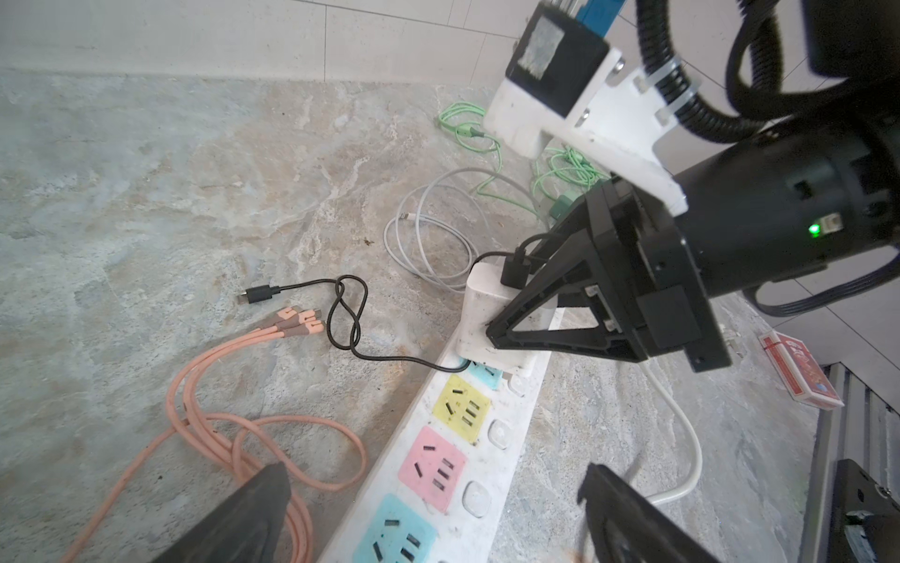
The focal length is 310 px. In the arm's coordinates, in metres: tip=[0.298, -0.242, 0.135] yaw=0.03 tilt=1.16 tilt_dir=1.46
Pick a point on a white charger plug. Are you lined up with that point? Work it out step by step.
White charger plug: at (482, 312)
Spot straight below the gripper: (375, 520)
Error right in the picture ≈ 0.047 m
Error up in the picture ≈ 0.097 m
Picture right, in the arm's axes = (cos(yaw), sin(yaw)) = (cos(0.03), sin(0.03)) = (1.000, 0.030)
Picture up, in the arm's axes = (-sin(yaw), cos(yaw)) = (-0.030, 1.000)
Move = error right × picture right + error up × picture up = 0.047 × (1.000, 0.030) + 0.097 × (-0.030, 1.000) = (0.044, 0.098) m
New position = tip + move = (0.298, -0.242) + (0.044, 0.098) = (0.342, -0.144) m
Length of the move = √(0.044² + 0.098²) = 0.107 m
Lined up (within 0.02 m)? 0.107 ≥ 0.02, so no
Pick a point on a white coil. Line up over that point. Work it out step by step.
White coil: at (389, 233)
Spot straight below the gripper: (375, 520)
Error right in the picture ≈ -0.007 m (measured parallel to the ground, though from here the point appears right of the landing spot)
Error up in the picture ≈ 0.235 m
Picture right, in the arm's axes = (cos(yaw), sin(yaw)) = (cos(0.03), sin(0.03)) = (1.000, 0.030)
Picture up, in the arm's axes = (-sin(yaw), cos(yaw)) = (-0.030, 1.000)
Move = error right × picture right + error up × picture up = -0.007 × (1.000, 0.030) + 0.235 × (-0.030, 1.000) = (-0.014, 0.235) m
New position = tip + move = (0.298, -0.242) + (-0.014, 0.235) = (0.284, -0.007) m
Length of the move = √((-0.014)² + 0.235²) = 0.235 m
Lined up to begin with (within 0.02 m)? 0.235 ≥ 0.02, so no
